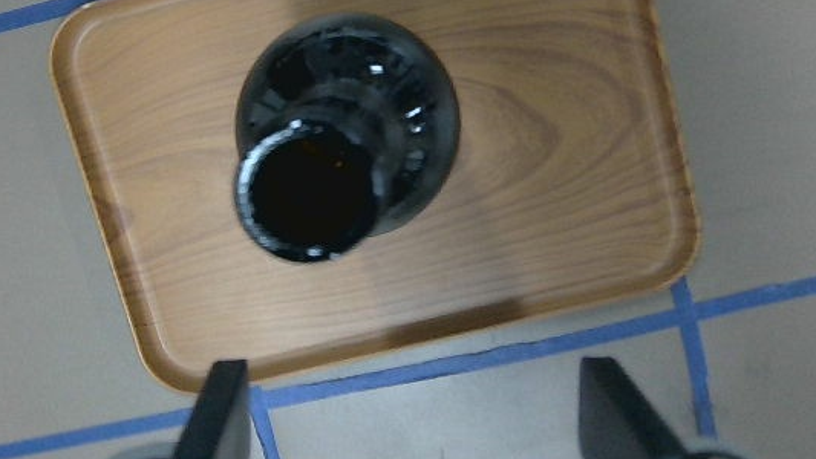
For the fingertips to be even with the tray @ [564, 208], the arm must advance 0.219 meters.
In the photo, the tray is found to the right of the gripper.
